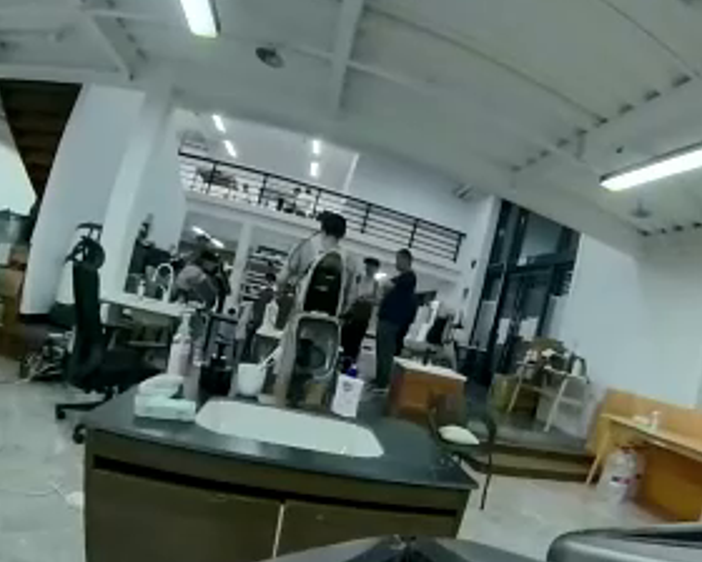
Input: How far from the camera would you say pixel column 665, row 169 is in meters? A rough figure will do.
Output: 2.1 m
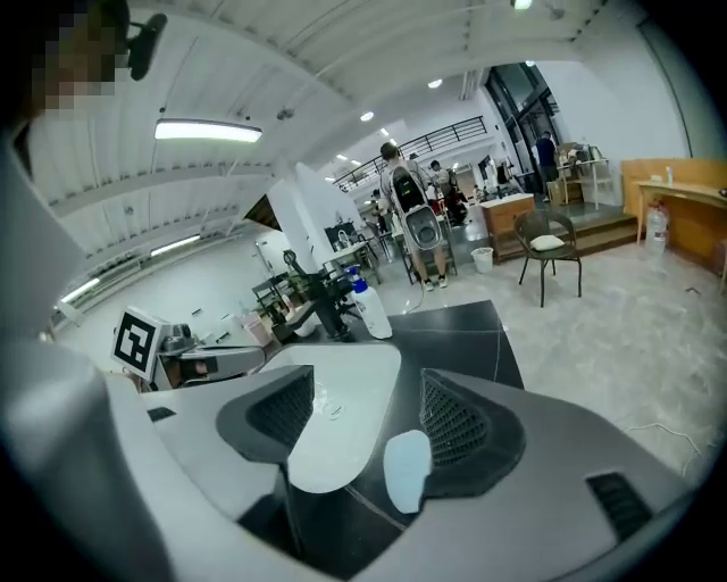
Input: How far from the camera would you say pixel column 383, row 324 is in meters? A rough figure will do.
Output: 0.4 m
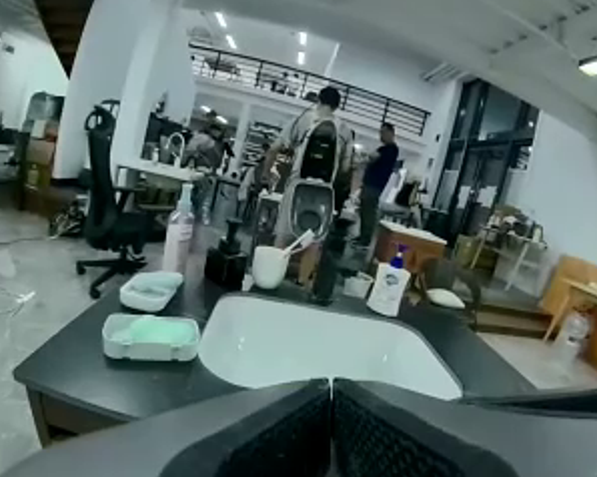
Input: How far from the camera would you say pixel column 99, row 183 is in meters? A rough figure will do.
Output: 1.7 m
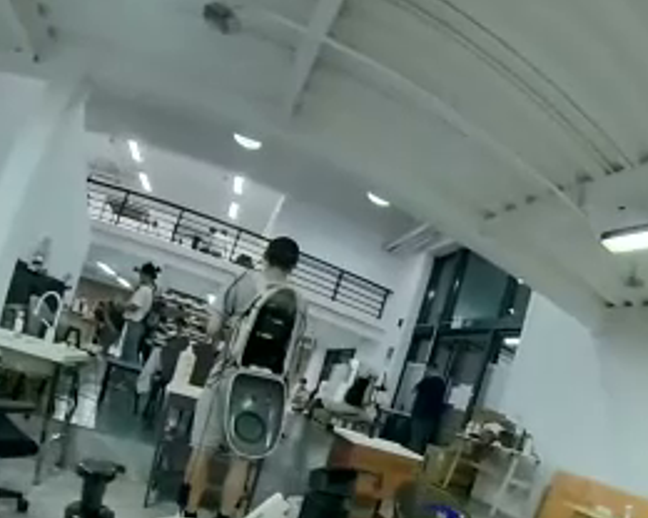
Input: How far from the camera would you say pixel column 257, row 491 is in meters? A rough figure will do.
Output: 2.2 m
